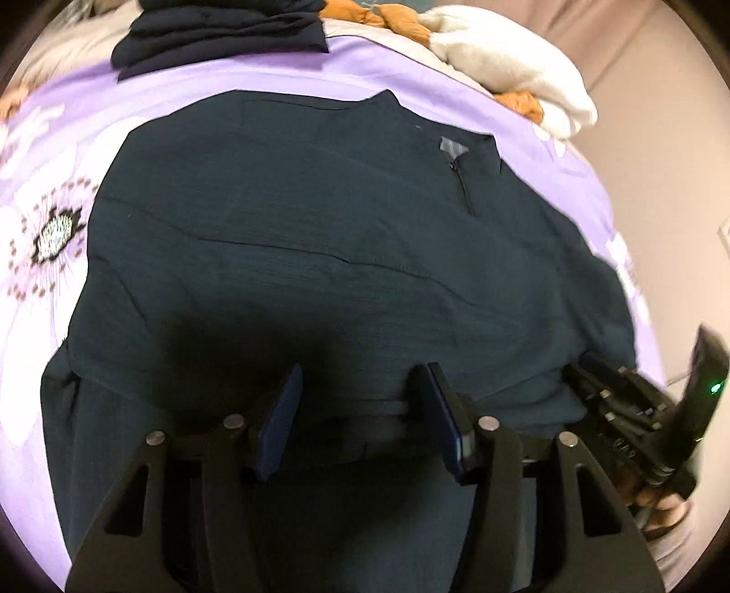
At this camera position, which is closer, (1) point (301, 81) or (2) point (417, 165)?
(2) point (417, 165)

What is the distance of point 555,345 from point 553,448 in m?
0.124

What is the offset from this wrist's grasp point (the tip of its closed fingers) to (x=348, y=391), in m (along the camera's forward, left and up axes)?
(-0.016, 0.007, -0.005)

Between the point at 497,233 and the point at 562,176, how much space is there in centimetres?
43.5

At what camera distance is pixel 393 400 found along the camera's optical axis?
0.389ft

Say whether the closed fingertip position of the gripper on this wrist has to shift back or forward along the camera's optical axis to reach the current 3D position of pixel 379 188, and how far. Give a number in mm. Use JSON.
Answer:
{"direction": "forward", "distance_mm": 37}

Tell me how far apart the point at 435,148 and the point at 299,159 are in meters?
0.143

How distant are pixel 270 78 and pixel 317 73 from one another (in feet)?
0.241

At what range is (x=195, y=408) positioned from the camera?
88 millimetres

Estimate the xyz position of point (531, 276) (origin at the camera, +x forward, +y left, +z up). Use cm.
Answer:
(18.7, -12.7, 1.6)

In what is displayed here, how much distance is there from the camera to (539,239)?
0.230m

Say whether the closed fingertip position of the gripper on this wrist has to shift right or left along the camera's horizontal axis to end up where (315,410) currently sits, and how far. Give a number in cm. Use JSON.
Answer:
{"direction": "left", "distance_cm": 2.0}

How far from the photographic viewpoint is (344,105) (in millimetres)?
213

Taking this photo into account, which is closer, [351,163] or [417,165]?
[351,163]

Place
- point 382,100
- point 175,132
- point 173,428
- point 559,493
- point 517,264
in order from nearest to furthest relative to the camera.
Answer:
point 559,493, point 173,428, point 175,132, point 517,264, point 382,100

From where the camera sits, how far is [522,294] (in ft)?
0.569

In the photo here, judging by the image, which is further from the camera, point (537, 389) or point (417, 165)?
point (417, 165)

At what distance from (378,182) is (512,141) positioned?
395 millimetres

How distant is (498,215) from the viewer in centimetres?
21.7

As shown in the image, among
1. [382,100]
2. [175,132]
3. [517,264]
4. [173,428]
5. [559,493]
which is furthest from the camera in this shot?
[382,100]

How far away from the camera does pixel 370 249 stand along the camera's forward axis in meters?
0.141

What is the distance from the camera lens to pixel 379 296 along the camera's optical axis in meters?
0.133

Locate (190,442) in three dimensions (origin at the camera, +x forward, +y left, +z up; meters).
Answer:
(0.066, 0.055, -0.045)

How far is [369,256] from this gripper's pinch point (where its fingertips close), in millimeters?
56

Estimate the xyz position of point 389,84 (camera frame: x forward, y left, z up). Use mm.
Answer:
(311, -34, 299)

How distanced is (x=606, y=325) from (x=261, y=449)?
289mm

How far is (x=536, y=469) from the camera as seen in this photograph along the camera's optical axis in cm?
6.2
